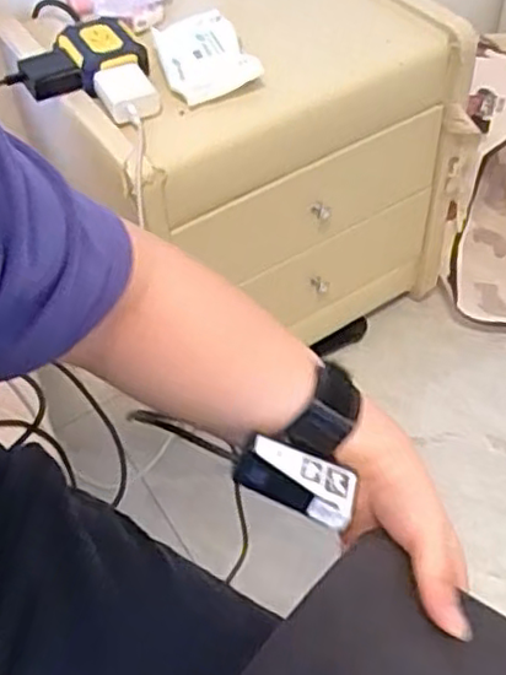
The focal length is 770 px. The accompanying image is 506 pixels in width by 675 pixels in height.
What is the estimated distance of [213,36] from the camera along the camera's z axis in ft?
2.823

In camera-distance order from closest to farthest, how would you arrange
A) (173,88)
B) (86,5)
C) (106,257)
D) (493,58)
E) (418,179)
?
1. (106,257)
2. (173,88)
3. (86,5)
4. (418,179)
5. (493,58)

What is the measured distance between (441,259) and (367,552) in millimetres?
812

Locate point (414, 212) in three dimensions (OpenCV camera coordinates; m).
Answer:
(0.231, -0.181, 1.094)

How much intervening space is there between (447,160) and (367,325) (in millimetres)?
322

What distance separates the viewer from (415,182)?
1036 mm

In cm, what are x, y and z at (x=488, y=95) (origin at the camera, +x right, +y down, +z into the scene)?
(35.2, -36.5, 113.0)

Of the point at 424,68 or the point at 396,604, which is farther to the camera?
the point at 424,68

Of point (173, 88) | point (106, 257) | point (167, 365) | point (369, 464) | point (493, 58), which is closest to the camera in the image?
point (106, 257)

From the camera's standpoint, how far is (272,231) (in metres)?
0.928

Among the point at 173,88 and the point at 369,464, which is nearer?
the point at 369,464

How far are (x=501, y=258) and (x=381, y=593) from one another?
3.177 ft

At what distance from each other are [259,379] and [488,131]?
0.814 meters

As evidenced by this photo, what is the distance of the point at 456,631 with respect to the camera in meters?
0.438

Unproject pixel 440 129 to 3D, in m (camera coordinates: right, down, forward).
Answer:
(0.239, -0.267, 0.964)

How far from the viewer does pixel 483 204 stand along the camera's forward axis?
1389mm

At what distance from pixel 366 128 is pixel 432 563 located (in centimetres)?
56.8

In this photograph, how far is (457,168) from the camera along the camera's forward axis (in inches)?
40.87

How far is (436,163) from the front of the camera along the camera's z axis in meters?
1.021

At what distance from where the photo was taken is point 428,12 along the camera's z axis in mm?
908

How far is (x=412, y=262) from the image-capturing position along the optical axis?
3.883 feet

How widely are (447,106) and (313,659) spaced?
2.452 feet

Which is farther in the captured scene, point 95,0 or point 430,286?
point 430,286
